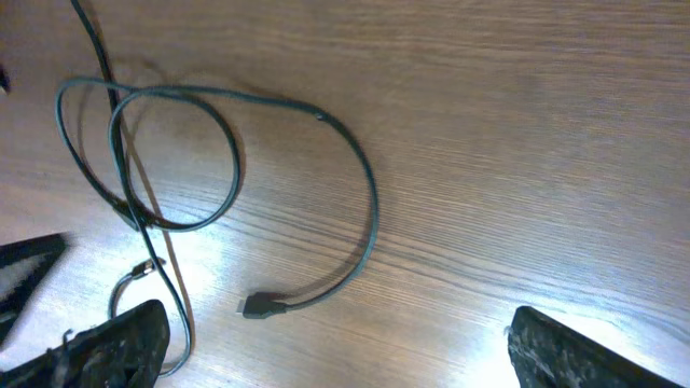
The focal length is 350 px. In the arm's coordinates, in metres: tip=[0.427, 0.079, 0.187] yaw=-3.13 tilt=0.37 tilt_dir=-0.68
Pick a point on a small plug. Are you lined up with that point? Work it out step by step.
Small plug: pixel (260, 307)
Where the gripper would land: (414, 191)
Gap right in the picture ≈ -0.140 m
Gap up in the picture ≈ -0.121 m
Picture right, in the arm's axes = (cos(yaw), sin(yaw)) = (cos(-3.13), sin(-3.13)) = (-1.000, -0.012)
Picture up, in the arm's axes = (-sin(yaw), cos(yaw)) = (0.012, -1.000)
Move = gap right · picture right + gap up · picture up = -0.140 · (-1.000, -0.012) + (-0.121) · (0.012, -1.000) = (0.139, 0.123) m
Target = tip + move = (0.427, 0.079) + (0.139, 0.123) = (0.566, 0.202) m
Distance to move = √(0.139² + 0.123²) = 0.186 m
Lined up (within 0.02 m)? 0.186 ≥ 0.02, so no
